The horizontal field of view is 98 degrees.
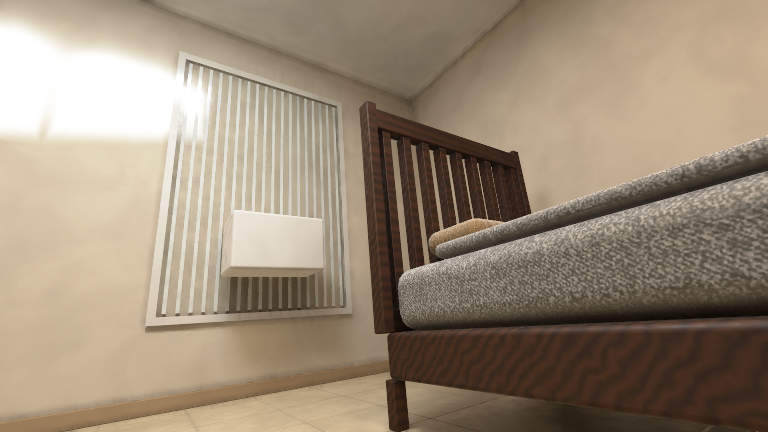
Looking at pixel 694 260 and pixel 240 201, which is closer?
pixel 694 260

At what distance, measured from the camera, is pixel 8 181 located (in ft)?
6.40

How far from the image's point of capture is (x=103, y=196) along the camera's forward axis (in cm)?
218.0

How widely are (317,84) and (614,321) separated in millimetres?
3311

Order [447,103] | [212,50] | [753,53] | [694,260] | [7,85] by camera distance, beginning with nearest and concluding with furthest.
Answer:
[694,260]
[753,53]
[7,85]
[212,50]
[447,103]

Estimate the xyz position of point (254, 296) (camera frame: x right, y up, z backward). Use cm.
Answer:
(-96.3, -59.8, -251.2)

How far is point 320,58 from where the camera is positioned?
342.4 cm

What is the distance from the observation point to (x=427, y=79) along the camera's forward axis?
3.85 meters

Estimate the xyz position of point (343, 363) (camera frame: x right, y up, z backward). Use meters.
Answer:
(-0.328, -1.196, -2.740)

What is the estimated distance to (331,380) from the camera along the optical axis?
2.60 meters

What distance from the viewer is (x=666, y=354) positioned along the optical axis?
0.66 metres

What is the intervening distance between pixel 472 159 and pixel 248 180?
177.3 centimetres

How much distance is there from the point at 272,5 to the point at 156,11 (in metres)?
0.92

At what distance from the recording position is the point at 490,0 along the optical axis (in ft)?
9.67

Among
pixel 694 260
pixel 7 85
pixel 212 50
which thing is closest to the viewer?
pixel 694 260

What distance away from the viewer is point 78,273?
200.3cm

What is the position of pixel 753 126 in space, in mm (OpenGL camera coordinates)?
(1874, 454, -1714)

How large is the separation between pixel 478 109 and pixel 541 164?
0.93m

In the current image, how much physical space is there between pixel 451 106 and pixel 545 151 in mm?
1274

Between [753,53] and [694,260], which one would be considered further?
[753,53]

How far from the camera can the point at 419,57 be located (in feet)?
11.55

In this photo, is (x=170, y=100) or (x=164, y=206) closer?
(x=164, y=206)

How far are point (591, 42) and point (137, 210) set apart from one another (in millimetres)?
3374
